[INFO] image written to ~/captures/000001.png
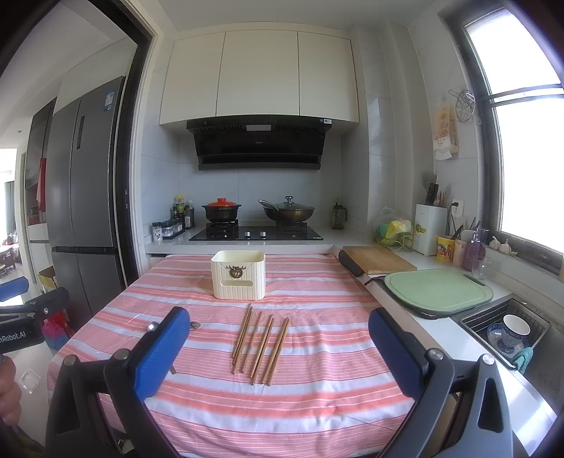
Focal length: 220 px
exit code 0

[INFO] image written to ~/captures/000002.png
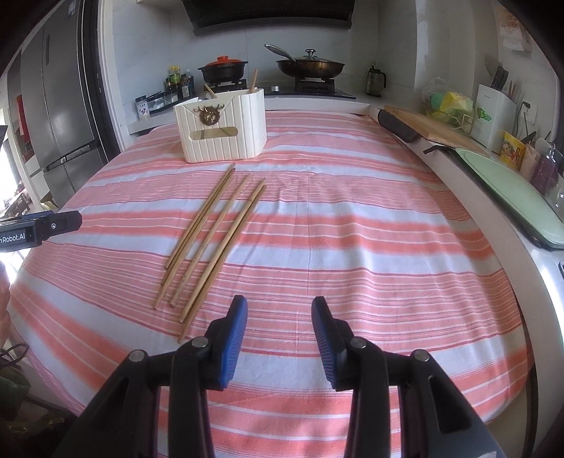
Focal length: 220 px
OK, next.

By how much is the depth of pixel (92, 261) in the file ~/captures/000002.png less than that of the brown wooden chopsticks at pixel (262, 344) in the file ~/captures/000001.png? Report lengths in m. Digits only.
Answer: 0.23
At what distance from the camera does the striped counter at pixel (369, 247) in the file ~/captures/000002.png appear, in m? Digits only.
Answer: 0.22
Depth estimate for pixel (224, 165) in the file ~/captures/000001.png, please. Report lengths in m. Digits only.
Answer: 1.44
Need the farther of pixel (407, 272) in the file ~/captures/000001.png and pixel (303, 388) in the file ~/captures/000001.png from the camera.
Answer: pixel (407, 272) in the file ~/captures/000001.png
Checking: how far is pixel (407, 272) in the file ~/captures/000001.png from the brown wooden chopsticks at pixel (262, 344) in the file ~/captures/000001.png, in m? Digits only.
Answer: 0.54
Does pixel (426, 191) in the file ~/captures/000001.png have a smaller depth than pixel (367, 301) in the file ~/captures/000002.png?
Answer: No.
